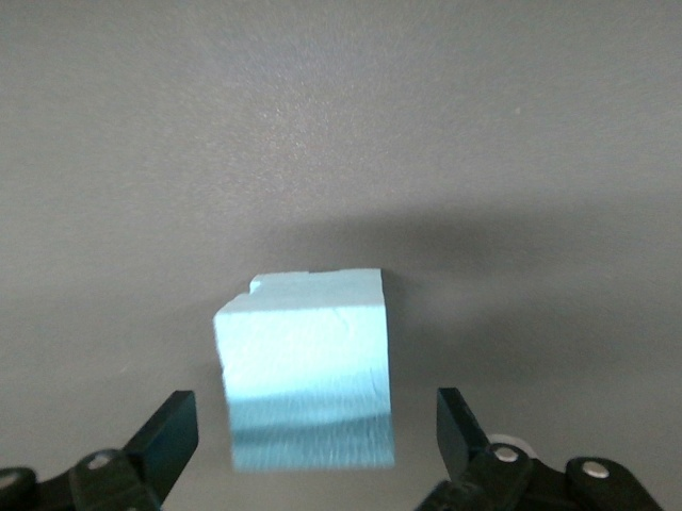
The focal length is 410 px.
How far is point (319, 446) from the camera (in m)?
0.141
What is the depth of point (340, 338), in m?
0.136
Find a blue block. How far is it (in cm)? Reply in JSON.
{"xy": [302, 341], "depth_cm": 13.6}
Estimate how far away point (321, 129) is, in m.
0.185
